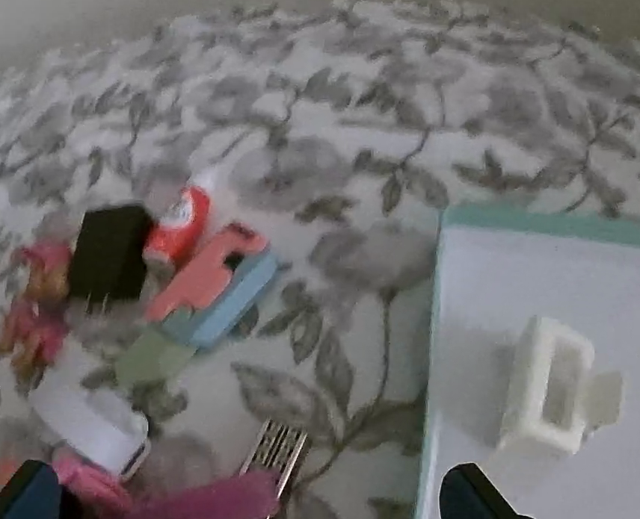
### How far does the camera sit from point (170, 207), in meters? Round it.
Approximately 0.26 m.

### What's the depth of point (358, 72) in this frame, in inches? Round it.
Approximately 14 in.

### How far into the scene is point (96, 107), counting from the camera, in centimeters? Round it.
Approximately 39 cm.

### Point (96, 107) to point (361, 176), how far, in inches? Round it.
Approximately 11 in.

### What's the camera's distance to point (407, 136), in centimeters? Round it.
Approximately 29 cm.

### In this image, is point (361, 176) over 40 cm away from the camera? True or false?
False.

